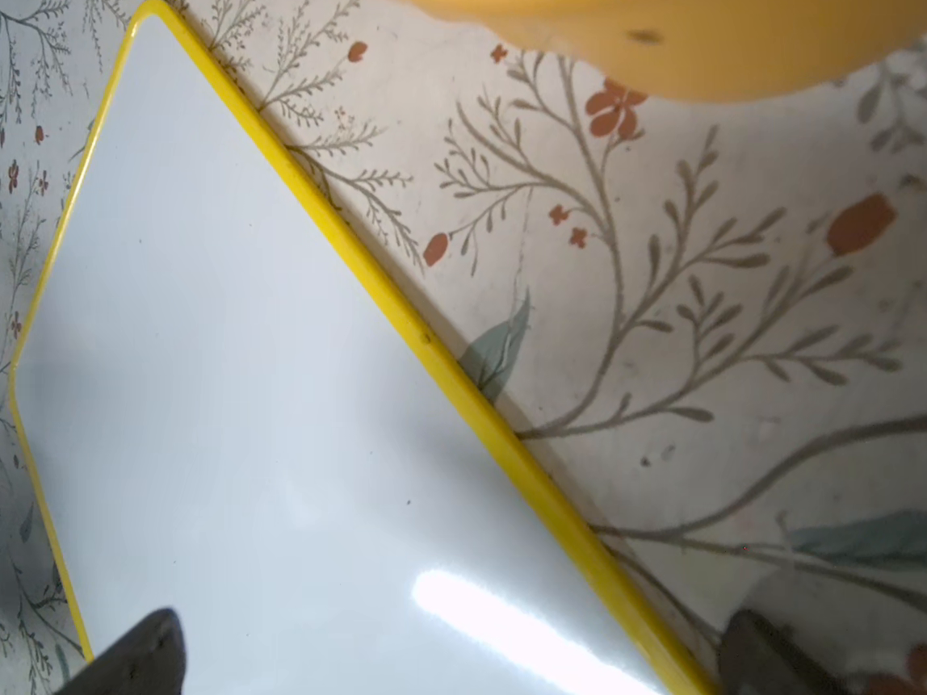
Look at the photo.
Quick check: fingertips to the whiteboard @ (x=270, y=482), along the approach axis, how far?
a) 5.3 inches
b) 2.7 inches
b
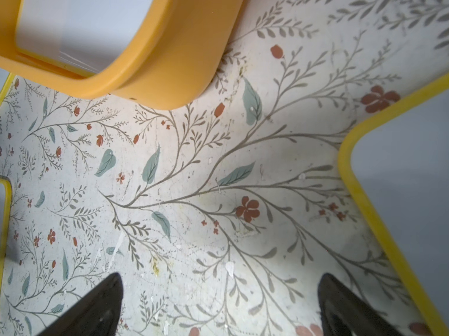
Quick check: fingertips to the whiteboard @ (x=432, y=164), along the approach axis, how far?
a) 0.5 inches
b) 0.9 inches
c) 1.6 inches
b
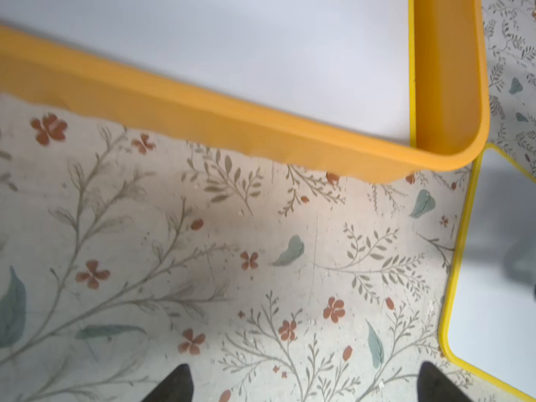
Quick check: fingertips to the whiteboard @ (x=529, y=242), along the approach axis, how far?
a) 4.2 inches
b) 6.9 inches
b
